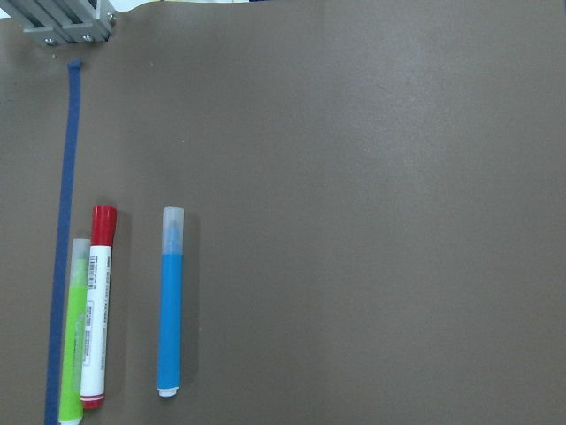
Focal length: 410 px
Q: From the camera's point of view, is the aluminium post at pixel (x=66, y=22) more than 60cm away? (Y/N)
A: N.
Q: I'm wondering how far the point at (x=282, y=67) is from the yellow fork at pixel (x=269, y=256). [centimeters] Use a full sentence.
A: No yellow fork in view, so I can't say.
